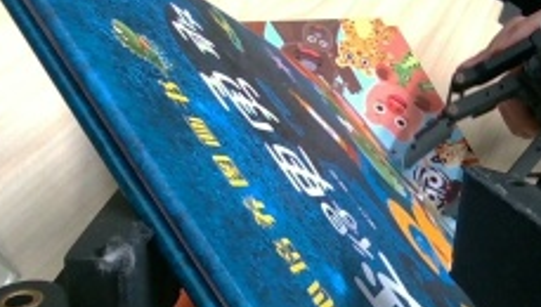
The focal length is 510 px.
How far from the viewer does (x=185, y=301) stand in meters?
0.257

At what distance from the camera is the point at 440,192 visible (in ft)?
1.160

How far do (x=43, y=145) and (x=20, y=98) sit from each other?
37 millimetres

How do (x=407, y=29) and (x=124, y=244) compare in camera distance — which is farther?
(x=407, y=29)

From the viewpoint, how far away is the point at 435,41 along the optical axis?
19.63 inches

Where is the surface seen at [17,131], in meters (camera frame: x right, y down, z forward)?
(-0.152, -0.013, 0.310)

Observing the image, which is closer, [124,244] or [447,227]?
[124,244]

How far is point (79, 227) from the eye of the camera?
29.1 cm

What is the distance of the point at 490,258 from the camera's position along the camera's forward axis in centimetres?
9.2

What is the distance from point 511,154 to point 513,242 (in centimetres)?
40.2

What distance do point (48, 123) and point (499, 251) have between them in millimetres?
293

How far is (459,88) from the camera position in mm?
335

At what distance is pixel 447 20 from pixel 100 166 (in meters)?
0.382

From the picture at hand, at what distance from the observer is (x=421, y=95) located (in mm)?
402

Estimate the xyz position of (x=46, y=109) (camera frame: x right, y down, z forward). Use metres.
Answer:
(-0.141, -0.027, 0.324)

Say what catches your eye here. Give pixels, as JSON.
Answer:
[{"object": "blue book", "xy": [284, 157]}]

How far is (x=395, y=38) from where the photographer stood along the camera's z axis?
1.414 ft

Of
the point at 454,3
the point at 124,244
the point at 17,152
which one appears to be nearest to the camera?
the point at 124,244
